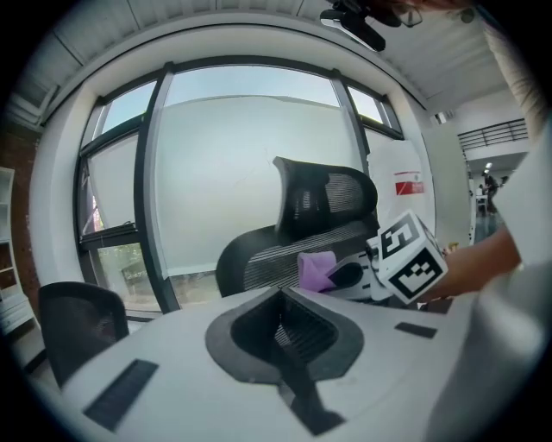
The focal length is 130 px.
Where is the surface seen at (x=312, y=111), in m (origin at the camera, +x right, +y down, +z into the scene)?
(0.303, -0.932, 0.891)

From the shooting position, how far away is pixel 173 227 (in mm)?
726

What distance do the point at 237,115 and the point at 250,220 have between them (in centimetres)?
77.6

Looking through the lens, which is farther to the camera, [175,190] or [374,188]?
[175,190]

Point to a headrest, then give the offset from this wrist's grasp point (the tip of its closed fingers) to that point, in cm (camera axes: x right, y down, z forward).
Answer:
(333, 198), offset (14.6, -11.8, 22.6)

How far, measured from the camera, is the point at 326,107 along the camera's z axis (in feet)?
3.011

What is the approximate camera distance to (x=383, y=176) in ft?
1.658

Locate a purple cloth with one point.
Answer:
[315, 269]

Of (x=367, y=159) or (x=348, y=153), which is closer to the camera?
(x=367, y=159)

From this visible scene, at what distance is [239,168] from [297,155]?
429mm

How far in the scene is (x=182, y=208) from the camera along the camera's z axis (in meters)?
0.733

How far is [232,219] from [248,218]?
10.6cm

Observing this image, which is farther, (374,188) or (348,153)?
(348,153)

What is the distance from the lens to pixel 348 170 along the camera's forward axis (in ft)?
1.140

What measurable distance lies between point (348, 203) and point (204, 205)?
31.09 inches

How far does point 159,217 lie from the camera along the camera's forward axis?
0.696 meters

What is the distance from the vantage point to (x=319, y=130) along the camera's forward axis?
913 mm

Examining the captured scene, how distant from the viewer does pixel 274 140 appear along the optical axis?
0.841 m

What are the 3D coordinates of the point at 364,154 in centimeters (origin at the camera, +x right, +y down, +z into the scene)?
(75.8, -58.6, 93.1)

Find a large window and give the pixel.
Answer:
[241,164]
